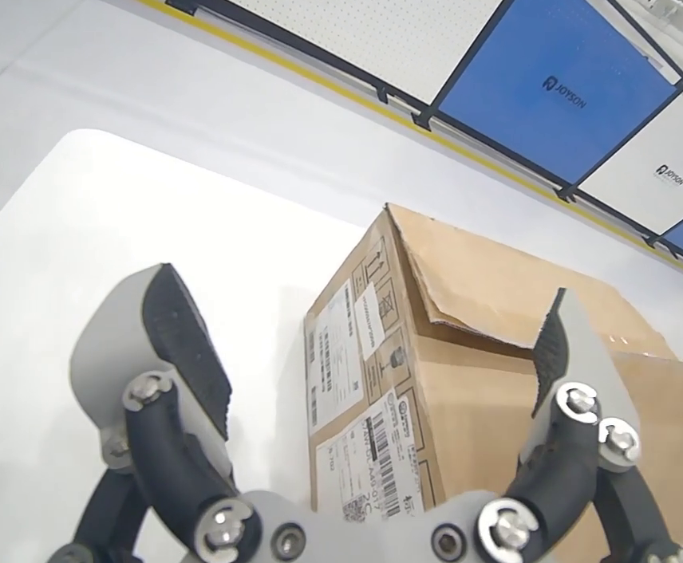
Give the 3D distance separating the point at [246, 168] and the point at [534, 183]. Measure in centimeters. approximately 237.6 cm
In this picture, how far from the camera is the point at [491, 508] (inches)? approximately 2.3 in
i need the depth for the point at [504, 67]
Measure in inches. approximately 85.9 in
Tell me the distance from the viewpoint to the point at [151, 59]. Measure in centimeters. approximately 155.4 cm
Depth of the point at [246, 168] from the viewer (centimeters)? approximately 146.0 cm
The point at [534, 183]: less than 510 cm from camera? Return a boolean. true
